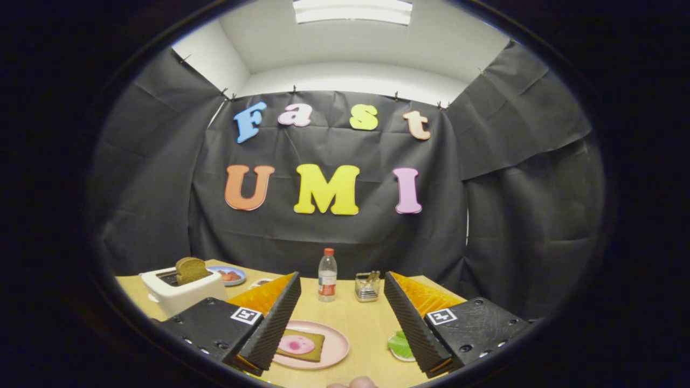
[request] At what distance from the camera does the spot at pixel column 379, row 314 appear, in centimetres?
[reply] About 40.4cm.
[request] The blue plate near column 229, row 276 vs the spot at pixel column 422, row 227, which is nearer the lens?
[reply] The blue plate near column 229, row 276.
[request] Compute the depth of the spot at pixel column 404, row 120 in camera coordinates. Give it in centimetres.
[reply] About 110.1cm.
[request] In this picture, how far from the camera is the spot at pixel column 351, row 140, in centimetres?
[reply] About 103.2cm.
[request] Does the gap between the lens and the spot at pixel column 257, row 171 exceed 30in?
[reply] Yes.
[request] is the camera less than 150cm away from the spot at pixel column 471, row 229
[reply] Yes.
